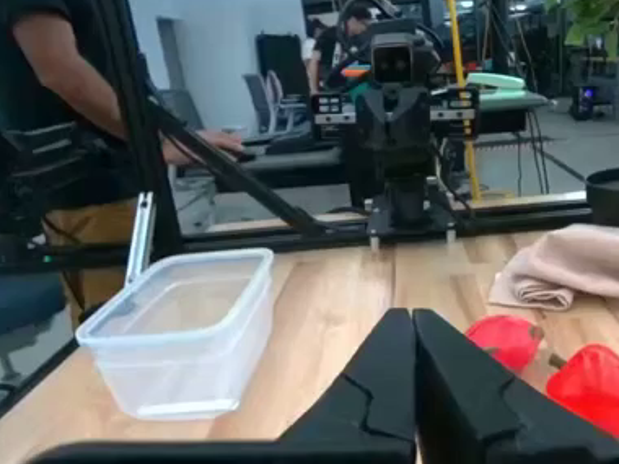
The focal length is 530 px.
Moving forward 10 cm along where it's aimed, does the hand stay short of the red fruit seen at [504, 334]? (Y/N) Y.
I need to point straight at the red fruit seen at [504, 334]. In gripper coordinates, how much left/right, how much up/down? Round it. Right 4 in, then down 6 in.
